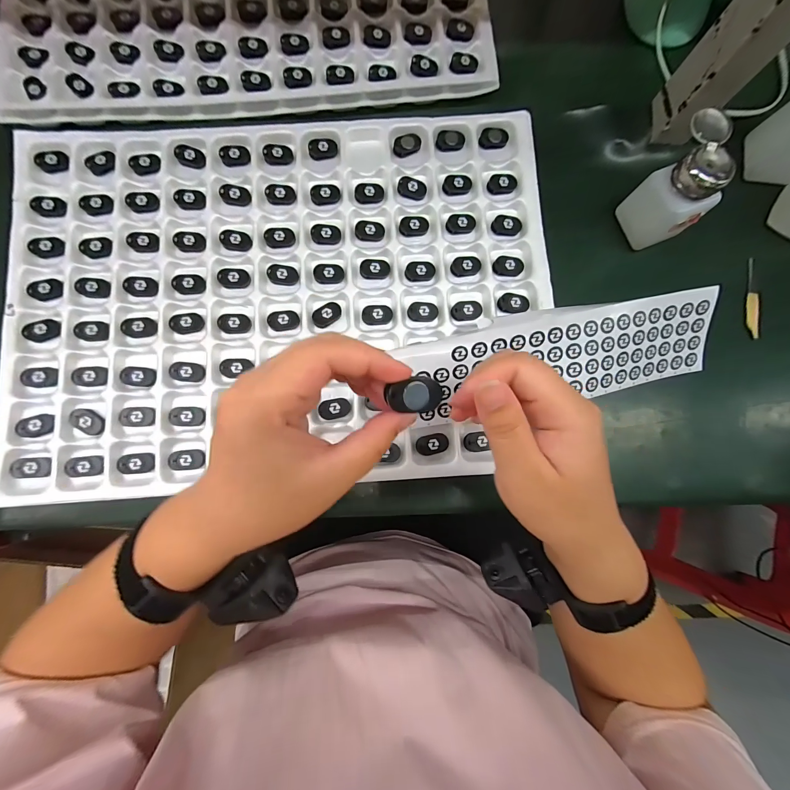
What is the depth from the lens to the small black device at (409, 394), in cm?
16.6
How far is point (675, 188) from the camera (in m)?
0.28
